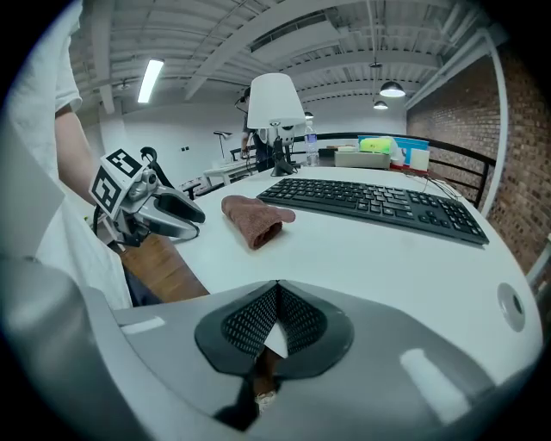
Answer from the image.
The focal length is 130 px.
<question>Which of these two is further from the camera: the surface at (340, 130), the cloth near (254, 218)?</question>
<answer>the surface at (340, 130)</answer>
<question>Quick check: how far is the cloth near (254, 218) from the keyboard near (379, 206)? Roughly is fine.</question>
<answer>approximately 19 cm</answer>
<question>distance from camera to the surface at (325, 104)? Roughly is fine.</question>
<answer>approximately 355 cm</answer>
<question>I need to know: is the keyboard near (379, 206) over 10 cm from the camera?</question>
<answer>yes</answer>
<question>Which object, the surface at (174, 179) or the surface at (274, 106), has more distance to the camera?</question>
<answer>the surface at (174, 179)</answer>
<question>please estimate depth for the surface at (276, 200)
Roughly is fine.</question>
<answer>approximately 25 cm</answer>
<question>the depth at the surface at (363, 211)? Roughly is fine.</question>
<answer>approximately 17 cm</answer>
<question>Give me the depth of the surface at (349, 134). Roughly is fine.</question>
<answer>approximately 128 cm</answer>
